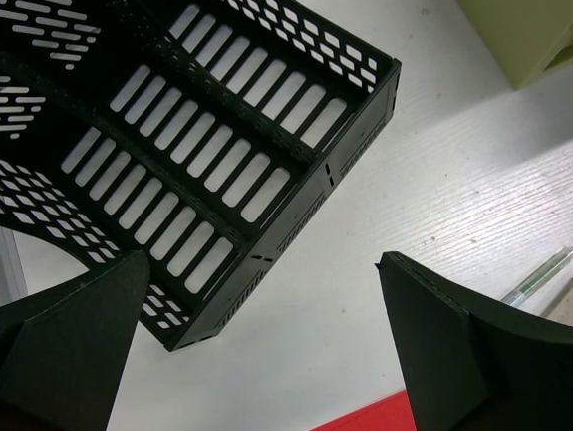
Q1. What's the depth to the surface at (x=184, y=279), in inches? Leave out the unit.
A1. 13.8

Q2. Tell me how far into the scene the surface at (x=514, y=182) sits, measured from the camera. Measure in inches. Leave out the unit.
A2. 12.4

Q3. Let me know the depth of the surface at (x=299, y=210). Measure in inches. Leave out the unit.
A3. 11.6

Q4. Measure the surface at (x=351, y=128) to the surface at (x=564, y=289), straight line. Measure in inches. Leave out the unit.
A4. 8.0

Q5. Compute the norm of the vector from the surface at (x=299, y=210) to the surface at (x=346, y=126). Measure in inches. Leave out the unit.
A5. 2.8

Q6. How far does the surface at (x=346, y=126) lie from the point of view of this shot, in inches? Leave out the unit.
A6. 10.2

